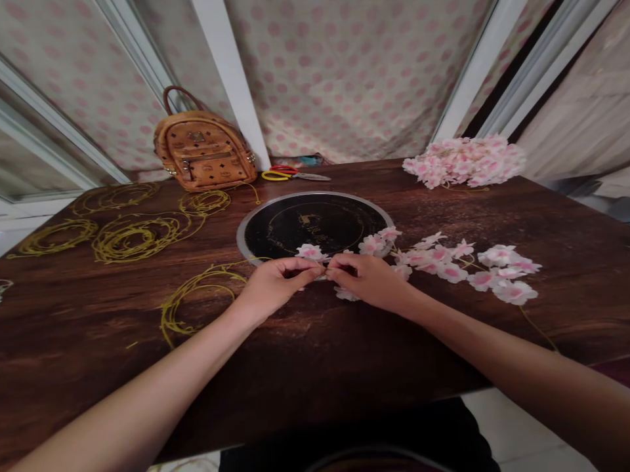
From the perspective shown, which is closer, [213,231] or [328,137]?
[213,231]

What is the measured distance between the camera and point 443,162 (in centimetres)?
50.5

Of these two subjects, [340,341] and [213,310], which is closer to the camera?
[340,341]

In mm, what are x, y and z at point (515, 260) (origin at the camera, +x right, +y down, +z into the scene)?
(301, 49, 302)

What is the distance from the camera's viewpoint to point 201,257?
1.226 ft

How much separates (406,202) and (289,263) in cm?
35.0

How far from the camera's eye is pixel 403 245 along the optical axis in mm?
370

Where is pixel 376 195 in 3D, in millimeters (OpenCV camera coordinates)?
(152, -131, 499)

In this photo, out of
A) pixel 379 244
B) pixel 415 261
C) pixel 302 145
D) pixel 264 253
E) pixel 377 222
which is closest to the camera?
pixel 415 261

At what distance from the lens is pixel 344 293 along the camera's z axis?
0.922ft

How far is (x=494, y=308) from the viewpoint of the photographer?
278mm

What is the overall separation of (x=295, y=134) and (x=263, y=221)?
18.48 inches

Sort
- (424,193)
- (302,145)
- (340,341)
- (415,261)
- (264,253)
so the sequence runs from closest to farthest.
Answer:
(340,341) < (415,261) < (264,253) < (424,193) < (302,145)

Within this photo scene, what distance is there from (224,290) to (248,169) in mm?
410

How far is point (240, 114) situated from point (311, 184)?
27.1 cm

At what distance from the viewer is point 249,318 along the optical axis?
0.22 m

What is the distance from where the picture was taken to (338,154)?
77.9 centimetres

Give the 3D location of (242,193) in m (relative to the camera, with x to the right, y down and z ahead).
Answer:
(-0.187, -0.145, 0.530)

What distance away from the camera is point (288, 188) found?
1.788 ft

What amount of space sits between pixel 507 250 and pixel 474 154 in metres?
0.33

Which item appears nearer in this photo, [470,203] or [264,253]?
[264,253]

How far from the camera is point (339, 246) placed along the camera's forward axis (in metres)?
0.38

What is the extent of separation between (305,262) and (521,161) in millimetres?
611
